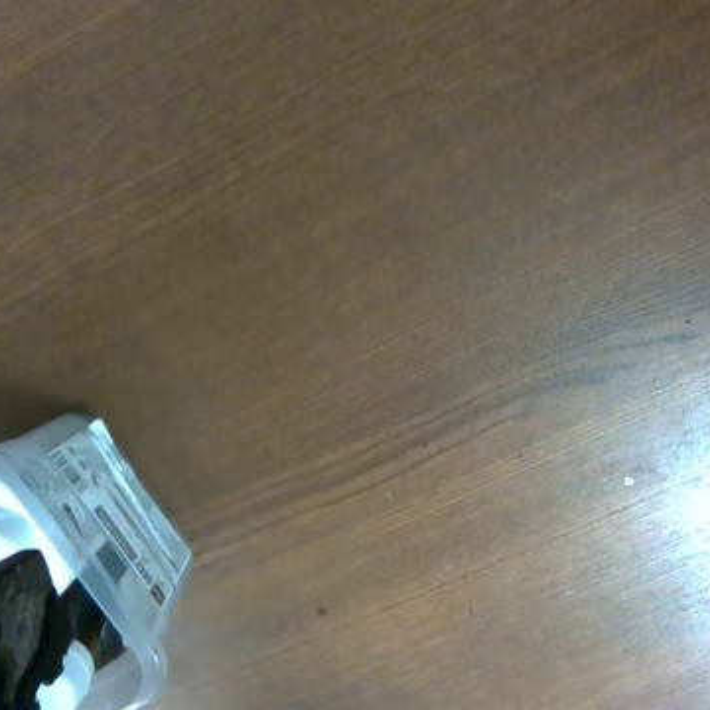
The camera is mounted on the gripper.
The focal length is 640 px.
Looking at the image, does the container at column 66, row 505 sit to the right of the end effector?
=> no
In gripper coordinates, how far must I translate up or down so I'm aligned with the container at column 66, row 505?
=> down by 9.8 cm
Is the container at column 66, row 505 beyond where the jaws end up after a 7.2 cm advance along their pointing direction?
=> yes
